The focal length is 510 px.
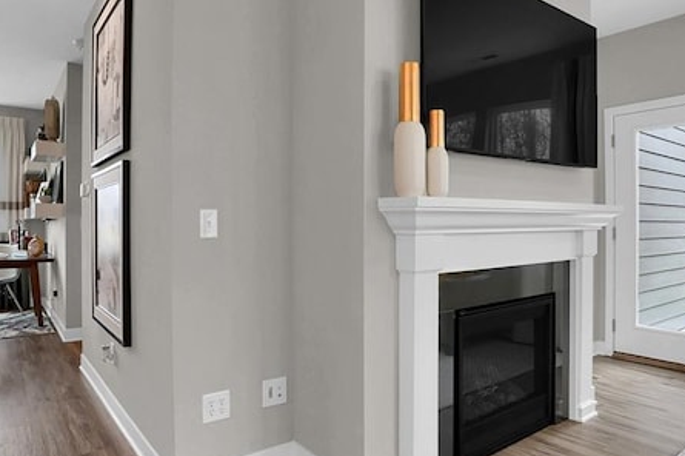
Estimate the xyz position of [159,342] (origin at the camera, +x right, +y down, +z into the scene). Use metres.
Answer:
(-0.77, 0.48, 2.20)

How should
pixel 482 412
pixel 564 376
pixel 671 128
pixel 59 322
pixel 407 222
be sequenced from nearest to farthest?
1. pixel 407 222
2. pixel 482 412
3. pixel 564 376
4. pixel 671 128
5. pixel 59 322

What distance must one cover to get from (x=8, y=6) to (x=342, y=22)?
300 centimetres

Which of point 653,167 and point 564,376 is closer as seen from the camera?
point 564,376

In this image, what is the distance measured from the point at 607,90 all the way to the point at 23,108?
7.08 m

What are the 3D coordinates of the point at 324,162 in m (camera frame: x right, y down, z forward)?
(-0.07, -0.28, 2.15)

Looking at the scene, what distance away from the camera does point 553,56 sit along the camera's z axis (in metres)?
2.64

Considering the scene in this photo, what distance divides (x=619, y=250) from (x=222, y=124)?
135 inches

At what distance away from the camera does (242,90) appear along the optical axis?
2.20m

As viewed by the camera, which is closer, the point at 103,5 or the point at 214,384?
the point at 214,384

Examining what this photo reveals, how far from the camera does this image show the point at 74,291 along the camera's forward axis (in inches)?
188

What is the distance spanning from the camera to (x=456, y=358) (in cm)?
224

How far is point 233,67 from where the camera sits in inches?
85.3

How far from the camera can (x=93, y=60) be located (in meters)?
3.46

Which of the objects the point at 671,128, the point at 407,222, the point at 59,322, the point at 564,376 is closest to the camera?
the point at 407,222

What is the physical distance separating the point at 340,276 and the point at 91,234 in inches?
81.4

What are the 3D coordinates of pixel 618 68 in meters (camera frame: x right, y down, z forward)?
(2.26, -1.31, 4.07)

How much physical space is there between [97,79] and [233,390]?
221 cm

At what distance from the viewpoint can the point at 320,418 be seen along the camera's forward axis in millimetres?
2192

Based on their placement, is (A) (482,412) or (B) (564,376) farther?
(B) (564,376)

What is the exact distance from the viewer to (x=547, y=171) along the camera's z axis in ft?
9.06

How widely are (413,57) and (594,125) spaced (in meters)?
1.47

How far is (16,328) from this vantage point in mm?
5382
